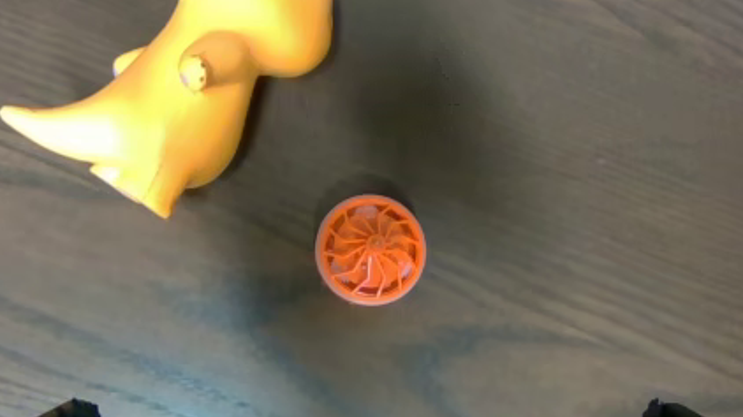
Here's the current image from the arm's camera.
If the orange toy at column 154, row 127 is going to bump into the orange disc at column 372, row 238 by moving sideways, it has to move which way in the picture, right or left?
right
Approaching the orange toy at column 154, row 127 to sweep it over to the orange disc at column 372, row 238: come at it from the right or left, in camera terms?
left
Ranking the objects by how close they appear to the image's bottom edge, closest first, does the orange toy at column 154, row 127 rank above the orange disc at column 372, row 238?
no
